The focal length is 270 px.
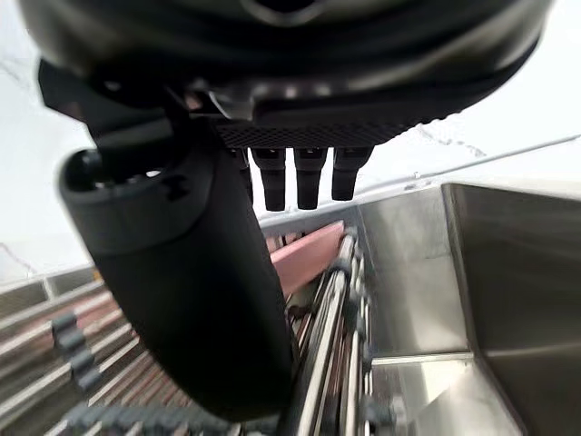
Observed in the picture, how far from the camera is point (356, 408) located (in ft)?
0.31

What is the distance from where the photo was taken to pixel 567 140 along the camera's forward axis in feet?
1.16

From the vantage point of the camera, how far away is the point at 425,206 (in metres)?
0.28

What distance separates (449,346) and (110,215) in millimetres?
359

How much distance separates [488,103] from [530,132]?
2.67 inches

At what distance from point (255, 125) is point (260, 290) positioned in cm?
3.9

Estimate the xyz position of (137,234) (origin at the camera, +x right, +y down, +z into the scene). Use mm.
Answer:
(-28, 2, 49)

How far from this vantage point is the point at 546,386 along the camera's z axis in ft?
0.62

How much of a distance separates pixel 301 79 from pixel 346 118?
1.7 centimetres

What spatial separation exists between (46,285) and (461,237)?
0.69m

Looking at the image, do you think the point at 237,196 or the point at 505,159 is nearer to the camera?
the point at 237,196

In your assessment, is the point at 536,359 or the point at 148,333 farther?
the point at 536,359

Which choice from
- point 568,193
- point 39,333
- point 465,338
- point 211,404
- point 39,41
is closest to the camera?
point 39,41

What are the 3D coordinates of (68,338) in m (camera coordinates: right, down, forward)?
(-0.167, 0.087, 0.202)

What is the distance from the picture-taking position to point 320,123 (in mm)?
64

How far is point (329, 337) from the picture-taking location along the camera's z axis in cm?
9.9

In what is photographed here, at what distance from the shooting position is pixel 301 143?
0.256ft

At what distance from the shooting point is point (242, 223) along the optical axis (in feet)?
0.20

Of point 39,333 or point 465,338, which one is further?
point 465,338

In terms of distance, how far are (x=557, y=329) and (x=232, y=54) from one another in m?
0.24

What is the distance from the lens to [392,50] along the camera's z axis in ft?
0.14

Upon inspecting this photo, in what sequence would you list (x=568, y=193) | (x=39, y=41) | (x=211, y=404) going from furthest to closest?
1. (x=568, y=193)
2. (x=211, y=404)
3. (x=39, y=41)

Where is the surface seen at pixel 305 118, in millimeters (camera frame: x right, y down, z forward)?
(2, -23, 61)
